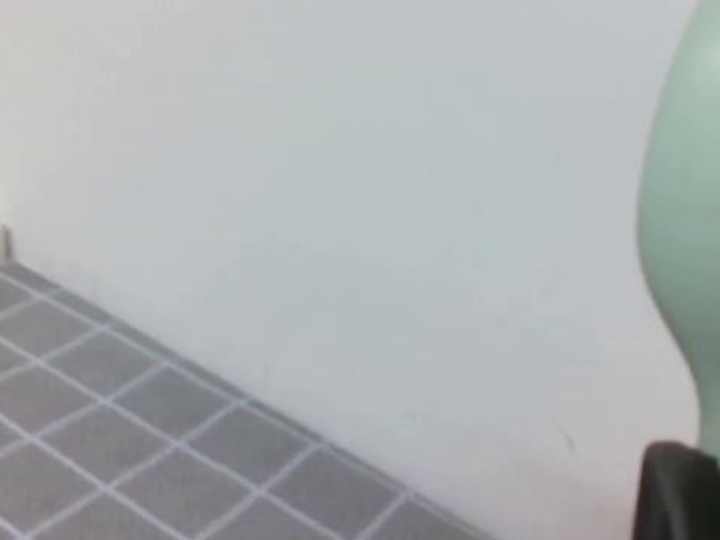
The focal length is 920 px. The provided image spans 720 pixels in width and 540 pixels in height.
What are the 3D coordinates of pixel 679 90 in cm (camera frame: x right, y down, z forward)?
(4.0, -2.2, 11.5)

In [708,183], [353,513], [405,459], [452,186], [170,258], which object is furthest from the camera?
[170,258]

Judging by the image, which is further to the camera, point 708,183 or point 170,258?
point 170,258

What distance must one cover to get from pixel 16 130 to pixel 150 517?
0.246m

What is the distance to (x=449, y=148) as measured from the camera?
0.350 m

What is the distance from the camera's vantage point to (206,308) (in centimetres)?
46.5

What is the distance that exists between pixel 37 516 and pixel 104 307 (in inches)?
6.58

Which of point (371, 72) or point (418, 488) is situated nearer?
point (371, 72)

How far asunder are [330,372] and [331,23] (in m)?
0.159

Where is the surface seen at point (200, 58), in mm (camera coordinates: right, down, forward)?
(-70, -93, 410)

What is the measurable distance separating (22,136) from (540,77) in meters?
0.311

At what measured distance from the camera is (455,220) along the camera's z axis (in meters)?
0.360

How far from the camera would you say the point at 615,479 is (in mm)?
354

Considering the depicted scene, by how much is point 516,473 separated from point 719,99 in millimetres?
291

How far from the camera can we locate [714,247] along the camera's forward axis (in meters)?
0.112

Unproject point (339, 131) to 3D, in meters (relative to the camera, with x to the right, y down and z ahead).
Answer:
(-0.008, -0.057, 0.379)

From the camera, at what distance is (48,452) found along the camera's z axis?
1.317 ft

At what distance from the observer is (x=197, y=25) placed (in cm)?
40.5

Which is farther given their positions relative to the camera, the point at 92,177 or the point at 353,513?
the point at 92,177

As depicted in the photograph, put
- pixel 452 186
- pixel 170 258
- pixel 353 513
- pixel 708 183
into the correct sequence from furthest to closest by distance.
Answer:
pixel 170 258 > pixel 353 513 > pixel 452 186 > pixel 708 183

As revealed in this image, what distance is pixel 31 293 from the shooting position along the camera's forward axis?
52.2 cm

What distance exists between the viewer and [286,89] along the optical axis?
0.388 meters

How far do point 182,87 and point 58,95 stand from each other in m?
0.090
